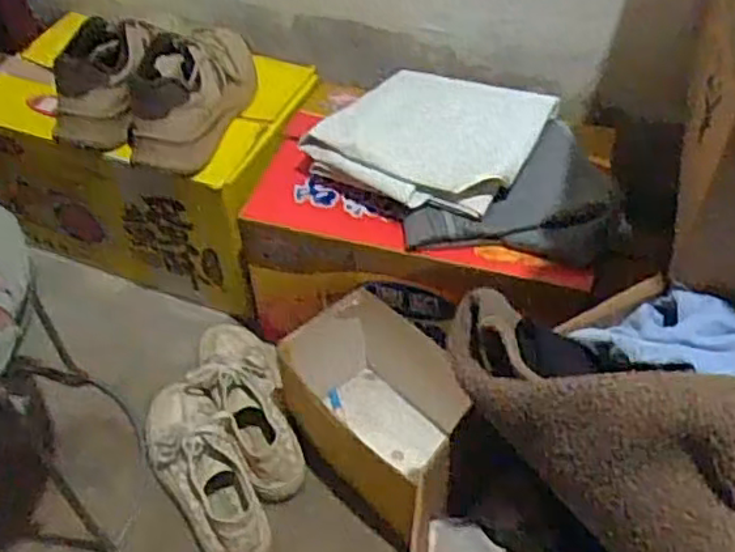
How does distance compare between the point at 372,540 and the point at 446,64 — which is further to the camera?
the point at 446,64

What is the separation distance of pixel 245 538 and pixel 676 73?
758 millimetres

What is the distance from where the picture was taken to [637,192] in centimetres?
92.5

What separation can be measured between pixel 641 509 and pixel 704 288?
0.291 meters

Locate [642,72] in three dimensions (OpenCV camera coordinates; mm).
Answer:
(349, -258, 991)

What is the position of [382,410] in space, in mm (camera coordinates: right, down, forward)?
(18, 162, 943)

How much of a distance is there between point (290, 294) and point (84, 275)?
0.337 metres

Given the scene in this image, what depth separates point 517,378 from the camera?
1.660 feet

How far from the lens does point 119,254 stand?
1046mm

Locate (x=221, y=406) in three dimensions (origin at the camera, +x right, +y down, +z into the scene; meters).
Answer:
(-0.166, 0.148, 0.892)

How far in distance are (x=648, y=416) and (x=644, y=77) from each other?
69.2 cm

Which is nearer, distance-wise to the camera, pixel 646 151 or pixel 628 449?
pixel 628 449

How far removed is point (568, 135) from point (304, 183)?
0.314 meters

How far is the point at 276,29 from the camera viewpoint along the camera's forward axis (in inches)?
43.69

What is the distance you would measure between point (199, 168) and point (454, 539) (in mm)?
516

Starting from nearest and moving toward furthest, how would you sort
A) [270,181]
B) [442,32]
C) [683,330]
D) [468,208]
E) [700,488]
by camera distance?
[700,488], [683,330], [468,208], [270,181], [442,32]

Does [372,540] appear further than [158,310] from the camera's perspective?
No

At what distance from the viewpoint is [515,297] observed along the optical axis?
0.802 m

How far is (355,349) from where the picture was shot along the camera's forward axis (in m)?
1.004

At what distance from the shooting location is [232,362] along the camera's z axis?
0.913 metres

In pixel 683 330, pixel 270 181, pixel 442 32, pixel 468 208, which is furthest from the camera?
pixel 442 32

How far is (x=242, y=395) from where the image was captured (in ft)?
2.933

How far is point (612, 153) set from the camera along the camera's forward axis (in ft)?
3.053
